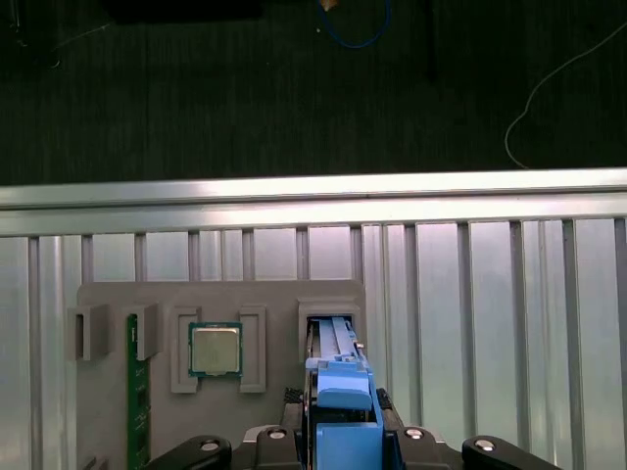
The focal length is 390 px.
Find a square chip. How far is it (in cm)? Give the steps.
Position in the image: (216, 350)
Edges: (215, 322), (215, 376)
Apparent size = 376 - 322 = 54 px
Real size ≈ 3.7 cm
Distance from the camera = focal length × real size / apparent size = 390 × 3.7 / 54 = 26.7 cm
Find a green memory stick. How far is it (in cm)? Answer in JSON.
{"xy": [134, 393], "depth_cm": 25.4}
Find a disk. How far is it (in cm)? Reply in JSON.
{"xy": [340, 397], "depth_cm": 12.9}
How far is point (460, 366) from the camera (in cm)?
28.4
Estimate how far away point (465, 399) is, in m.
0.28
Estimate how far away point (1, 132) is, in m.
1.09
